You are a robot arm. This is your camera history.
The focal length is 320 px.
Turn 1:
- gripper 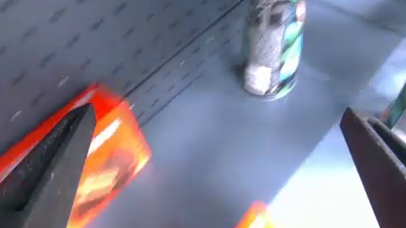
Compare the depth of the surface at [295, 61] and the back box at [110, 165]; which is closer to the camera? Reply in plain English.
The back box at [110, 165].
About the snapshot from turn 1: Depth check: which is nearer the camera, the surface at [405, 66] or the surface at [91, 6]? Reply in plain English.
The surface at [91, 6], it seems.
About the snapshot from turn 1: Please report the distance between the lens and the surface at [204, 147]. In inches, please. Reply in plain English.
Around 13.5 inches.
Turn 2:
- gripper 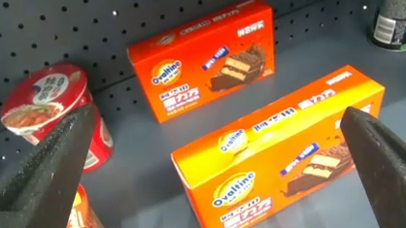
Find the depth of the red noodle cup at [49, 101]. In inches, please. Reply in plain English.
I'd say 12.9 inches.
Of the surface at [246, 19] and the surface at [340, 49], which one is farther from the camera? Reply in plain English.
That would be the surface at [340, 49].
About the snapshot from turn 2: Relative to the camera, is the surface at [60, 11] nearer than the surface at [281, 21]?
Yes.
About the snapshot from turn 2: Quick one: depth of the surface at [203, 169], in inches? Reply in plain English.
Its depth is about 9.1 inches.
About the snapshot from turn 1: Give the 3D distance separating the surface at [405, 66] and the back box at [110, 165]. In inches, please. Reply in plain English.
Roughly 14.2 inches.
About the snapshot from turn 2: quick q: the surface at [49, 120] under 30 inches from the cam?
Yes.
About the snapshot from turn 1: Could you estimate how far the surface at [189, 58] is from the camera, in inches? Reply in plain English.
It's roughly 14.5 inches from the lens.
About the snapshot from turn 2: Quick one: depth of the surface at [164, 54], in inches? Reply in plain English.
Maybe 14.3 inches.
